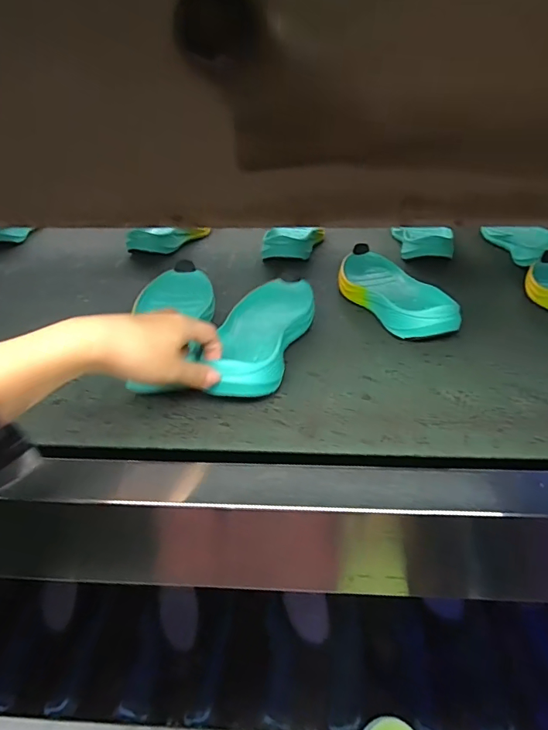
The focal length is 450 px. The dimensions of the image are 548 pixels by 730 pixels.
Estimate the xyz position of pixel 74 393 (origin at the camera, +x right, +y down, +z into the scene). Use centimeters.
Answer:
(-18.6, 2.6, 42.4)

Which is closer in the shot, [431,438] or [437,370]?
[431,438]

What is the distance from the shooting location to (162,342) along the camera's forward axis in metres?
0.327

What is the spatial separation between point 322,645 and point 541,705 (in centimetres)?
30.5

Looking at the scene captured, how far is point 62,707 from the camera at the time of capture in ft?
2.011

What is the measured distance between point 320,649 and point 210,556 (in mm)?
217

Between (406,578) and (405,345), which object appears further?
(406,578)

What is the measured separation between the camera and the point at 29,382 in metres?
0.255

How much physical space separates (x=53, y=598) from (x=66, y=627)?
4.7cm

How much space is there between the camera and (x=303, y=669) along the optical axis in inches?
25.45

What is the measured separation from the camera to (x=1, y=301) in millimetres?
550

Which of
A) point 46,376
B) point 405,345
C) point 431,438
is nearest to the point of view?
point 46,376

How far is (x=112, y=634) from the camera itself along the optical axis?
682mm

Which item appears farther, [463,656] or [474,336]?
[463,656]

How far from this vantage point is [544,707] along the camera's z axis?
0.623 meters

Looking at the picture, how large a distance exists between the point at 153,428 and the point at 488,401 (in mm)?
293

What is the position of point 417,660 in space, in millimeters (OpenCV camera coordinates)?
(210, 433, 664)

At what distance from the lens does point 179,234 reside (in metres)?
0.761

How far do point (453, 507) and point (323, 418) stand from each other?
0.127 m

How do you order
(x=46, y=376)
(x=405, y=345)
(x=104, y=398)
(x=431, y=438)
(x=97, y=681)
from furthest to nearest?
1. (x=97, y=681)
2. (x=405, y=345)
3. (x=104, y=398)
4. (x=431, y=438)
5. (x=46, y=376)

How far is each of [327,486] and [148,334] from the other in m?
0.164

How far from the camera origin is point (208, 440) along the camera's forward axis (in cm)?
36.8

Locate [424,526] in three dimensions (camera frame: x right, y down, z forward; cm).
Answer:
(22.6, 24.2, 68.2)
